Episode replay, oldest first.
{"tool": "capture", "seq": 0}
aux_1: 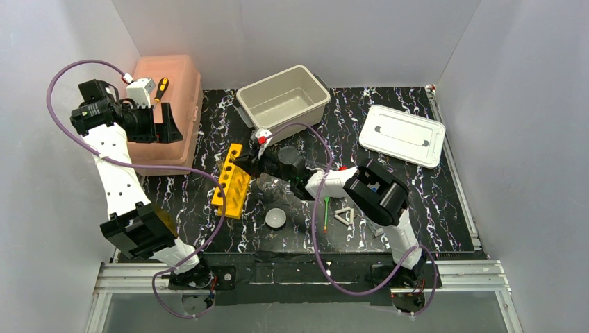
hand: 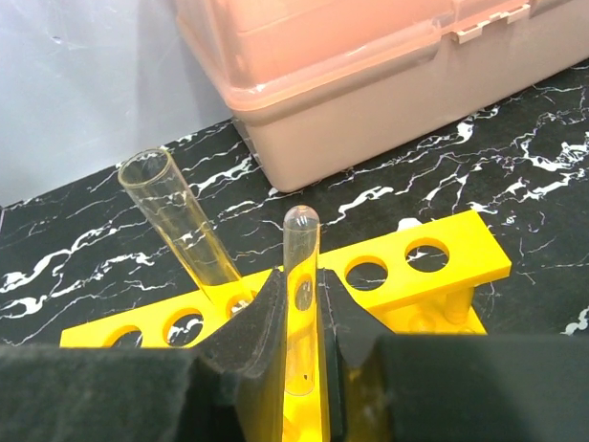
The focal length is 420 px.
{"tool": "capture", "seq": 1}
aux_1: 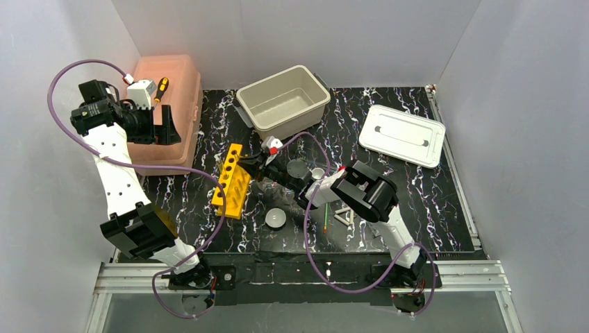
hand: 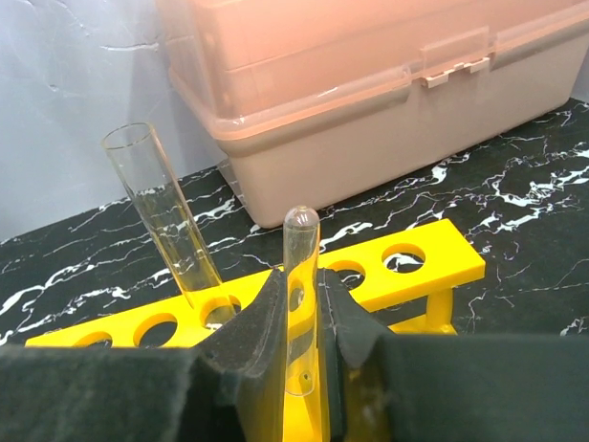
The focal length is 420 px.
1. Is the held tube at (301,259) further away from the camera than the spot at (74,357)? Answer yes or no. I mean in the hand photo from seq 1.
Yes.
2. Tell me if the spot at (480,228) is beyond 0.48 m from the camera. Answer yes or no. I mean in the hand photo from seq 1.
No.
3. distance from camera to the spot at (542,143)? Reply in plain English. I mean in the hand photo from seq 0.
The camera is separated from the spot at (542,143) by 0.364 m.
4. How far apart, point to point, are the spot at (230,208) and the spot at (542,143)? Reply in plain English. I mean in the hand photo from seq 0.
The Euclidean distance from the spot at (230,208) to the spot at (542,143) measures 0.291 m.
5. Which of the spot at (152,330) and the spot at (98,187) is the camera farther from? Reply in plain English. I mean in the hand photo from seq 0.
Of the two, the spot at (152,330) and the spot at (98,187), the farther is the spot at (98,187).
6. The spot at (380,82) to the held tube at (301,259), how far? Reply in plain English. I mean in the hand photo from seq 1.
The spot at (380,82) and the held tube at (301,259) are 0.241 m apart.
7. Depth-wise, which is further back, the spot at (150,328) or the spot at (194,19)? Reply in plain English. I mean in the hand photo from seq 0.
Seen from the camera, of the spot at (150,328) and the spot at (194,19) the further one is the spot at (194,19).
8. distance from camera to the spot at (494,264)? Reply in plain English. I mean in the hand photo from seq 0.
Relative to the camera, the spot at (494,264) sits at a depth of 0.193 m.
